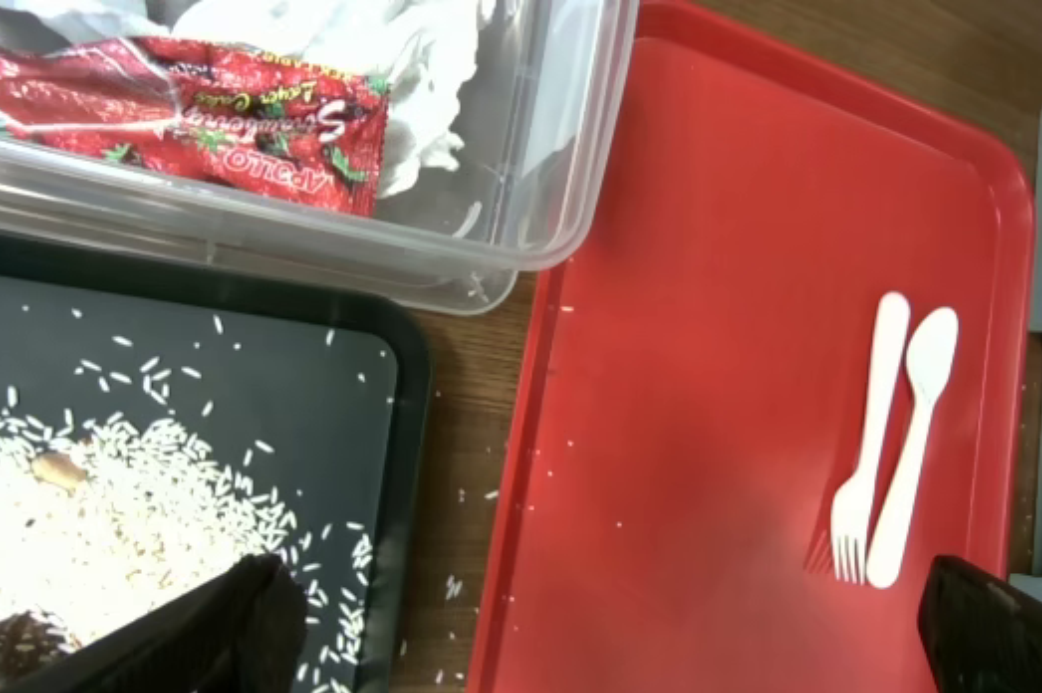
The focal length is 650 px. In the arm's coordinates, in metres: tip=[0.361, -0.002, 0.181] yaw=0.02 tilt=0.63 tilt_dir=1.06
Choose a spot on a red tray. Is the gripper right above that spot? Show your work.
Red tray: pixel (803, 196)
Where the gripper would land: (452, 471)
Gap right in the image: about 0.179 m
Gap up in the image: about 0.143 m
Image right, in the arm's axes = (cos(yaw), sin(yaw)) = (cos(0.02), sin(0.02)) = (1.000, 0.020)
Image up, in the arm's axes = (-sin(yaw), cos(yaw)) = (-0.020, 1.000)
Move = gap right * image right + gap up * image up = 0.179 * (1.000, 0.020) + 0.143 * (-0.020, 1.000) = (0.176, 0.147) m
New position = tip + move = (0.361, -0.002) + (0.176, 0.147) = (0.537, 0.145) m
Length of the move = sqrt(0.176^2 + 0.147^2) = 0.229 m
Lined up (within 0.02 m)? 0.229 >= 0.02, so no
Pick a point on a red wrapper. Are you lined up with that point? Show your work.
Red wrapper: pixel (260, 122)
Where the gripper would land: (452, 471)
Gap right in the image: about -0.074 m
Gap up in the image: about 0.124 m
Image right, in the arm's axes = (cos(yaw), sin(yaw)) = (cos(0.02), sin(0.02)) = (1.000, 0.020)
Image up, in the arm's axes = (-sin(yaw), cos(yaw)) = (-0.020, 1.000)
Move = gap right * image right + gap up * image up = -0.074 * (1.000, 0.020) + 0.124 * (-0.020, 1.000) = (-0.076, 0.123) m
New position = tip + move = (0.361, -0.002) + (-0.076, 0.123) = (0.285, 0.121) m
Length of the move = sqrt((-0.076)^2 + 0.123^2) = 0.145 m
Lined up (within 0.02 m)? 0.145 >= 0.02, so no
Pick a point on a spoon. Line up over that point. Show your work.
Spoon: pixel (933, 347)
Where the gripper would land: (452, 471)
Gap right in the image: about 0.260 m
Gap up in the image: about 0.065 m
Image right, in the arm's axes = (cos(yaw), sin(yaw)) = (cos(0.02), sin(0.02)) = (1.000, 0.020)
Image up, in the arm's axes = (-sin(yaw), cos(yaw)) = (-0.020, 1.000)
Move = gap right * image right + gap up * image up = 0.260 * (1.000, 0.020) + 0.065 * (-0.020, 1.000) = (0.259, 0.070) m
New position = tip + move = (0.361, -0.002) + (0.259, 0.070) = (0.620, 0.068) m
Length of the move = sqrt(0.259^2 + 0.070^2) = 0.268 m
Lined up before moving (within 0.02 m)? 0.268 >= 0.02, so no
